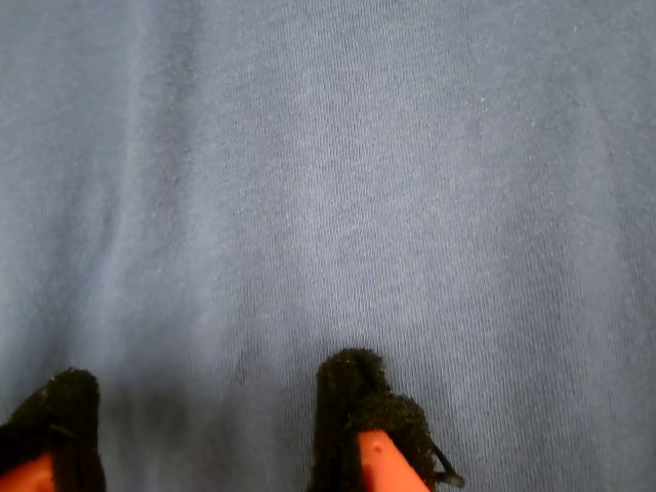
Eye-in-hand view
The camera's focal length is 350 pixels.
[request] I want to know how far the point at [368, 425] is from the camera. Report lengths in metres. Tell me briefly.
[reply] Roughly 0.081 m from the viewpoint.
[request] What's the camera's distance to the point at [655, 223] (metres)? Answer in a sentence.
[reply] It's about 0.089 m away.
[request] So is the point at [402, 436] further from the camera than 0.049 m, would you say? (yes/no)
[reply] yes
